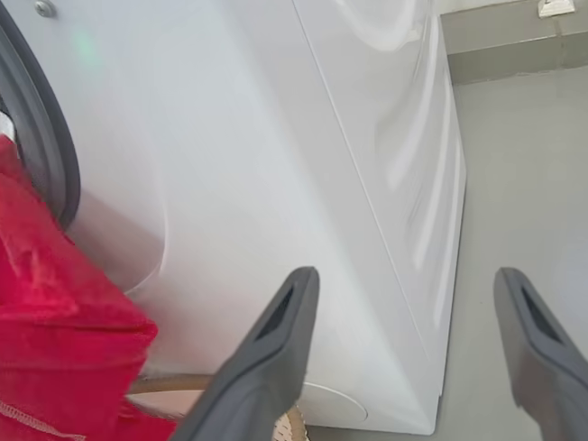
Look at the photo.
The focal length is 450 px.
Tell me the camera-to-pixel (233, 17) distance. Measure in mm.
Roughly 178 mm from the viewpoint.
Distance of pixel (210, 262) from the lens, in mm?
Pixel (210, 262) sits about 300 mm away.
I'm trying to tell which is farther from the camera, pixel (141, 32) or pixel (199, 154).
It's pixel (199, 154).
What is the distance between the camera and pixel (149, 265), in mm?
Pixel (149, 265) sits about 340 mm away.
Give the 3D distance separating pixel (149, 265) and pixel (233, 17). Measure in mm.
About 210 mm apart.
